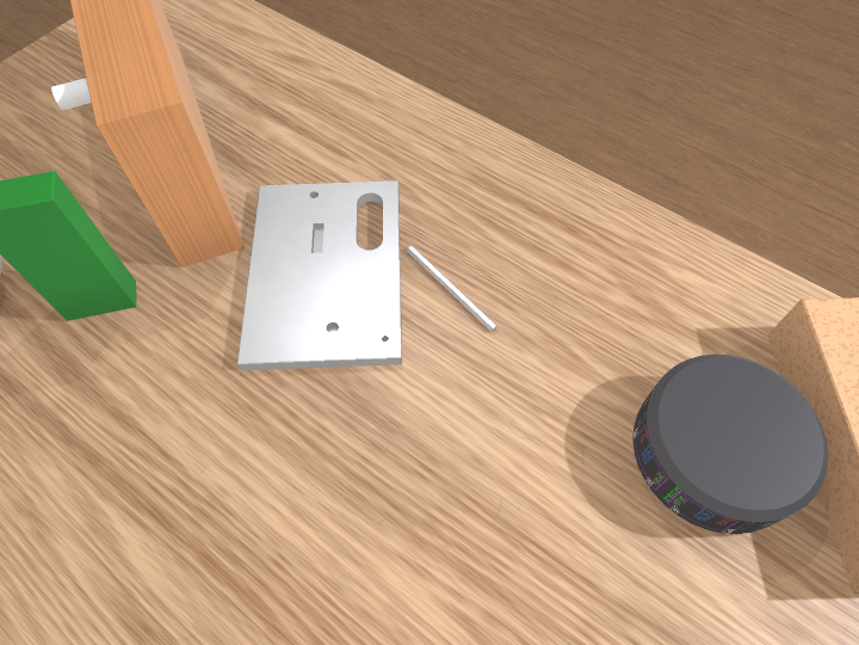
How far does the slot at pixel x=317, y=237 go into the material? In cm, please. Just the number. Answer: 0.5
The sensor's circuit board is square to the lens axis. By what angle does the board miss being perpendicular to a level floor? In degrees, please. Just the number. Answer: 60
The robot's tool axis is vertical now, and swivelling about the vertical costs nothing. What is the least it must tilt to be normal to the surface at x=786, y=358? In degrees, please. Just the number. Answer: 90
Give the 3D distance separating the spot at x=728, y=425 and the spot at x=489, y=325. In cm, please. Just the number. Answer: 13.5
